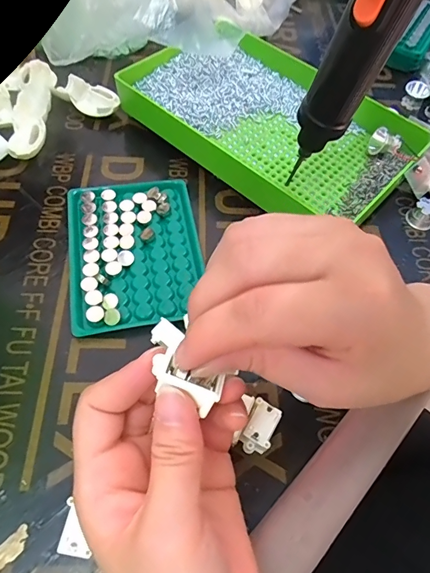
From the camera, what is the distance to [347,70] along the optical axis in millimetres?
235

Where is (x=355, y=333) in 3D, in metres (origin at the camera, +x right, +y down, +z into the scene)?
(0.046, 0.016, 0.134)

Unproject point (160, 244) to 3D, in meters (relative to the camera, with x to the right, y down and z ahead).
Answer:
(-0.042, -0.032, 0.310)

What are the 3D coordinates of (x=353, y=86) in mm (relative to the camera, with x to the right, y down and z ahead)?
(83, -120, 243)

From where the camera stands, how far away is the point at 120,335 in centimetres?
27.4

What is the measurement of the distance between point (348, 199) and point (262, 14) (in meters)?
0.263

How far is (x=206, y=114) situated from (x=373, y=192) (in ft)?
0.526

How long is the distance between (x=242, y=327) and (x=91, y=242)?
195 millimetres

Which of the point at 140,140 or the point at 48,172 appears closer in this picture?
the point at 48,172

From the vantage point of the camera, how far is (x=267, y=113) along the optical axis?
0.378m

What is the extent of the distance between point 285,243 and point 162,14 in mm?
301

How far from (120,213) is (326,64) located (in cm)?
17.4

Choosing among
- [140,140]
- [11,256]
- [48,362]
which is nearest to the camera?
[48,362]

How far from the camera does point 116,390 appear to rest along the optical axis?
17.1 cm

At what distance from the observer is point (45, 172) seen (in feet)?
1.128

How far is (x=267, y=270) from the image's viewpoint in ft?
0.461

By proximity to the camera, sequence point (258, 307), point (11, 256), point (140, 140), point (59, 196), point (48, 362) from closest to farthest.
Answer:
point (258, 307) < point (48, 362) < point (11, 256) < point (59, 196) < point (140, 140)

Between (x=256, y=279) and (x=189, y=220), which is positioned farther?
(x=189, y=220)

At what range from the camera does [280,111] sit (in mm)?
380

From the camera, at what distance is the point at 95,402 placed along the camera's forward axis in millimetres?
172

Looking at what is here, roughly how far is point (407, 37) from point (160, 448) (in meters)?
0.496

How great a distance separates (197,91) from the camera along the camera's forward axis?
37.6 cm
